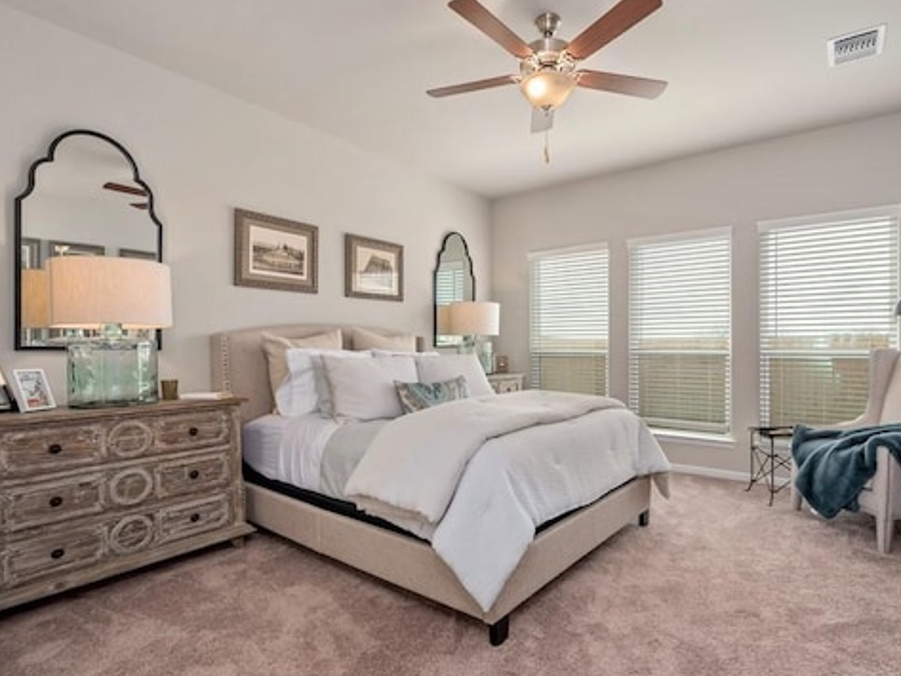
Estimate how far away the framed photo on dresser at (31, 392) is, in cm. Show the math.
Edge pixels: (24, 368), (39, 411)
Actual size ≈ 19.8 cm
Size in the image = √((39 - 24)² + (411 - 368)²) = 46 px
Focal length ≈ 520 px
Depth = focal length · actual size / size in the image = 520 · 19.8 / 46 = 223.8 cm
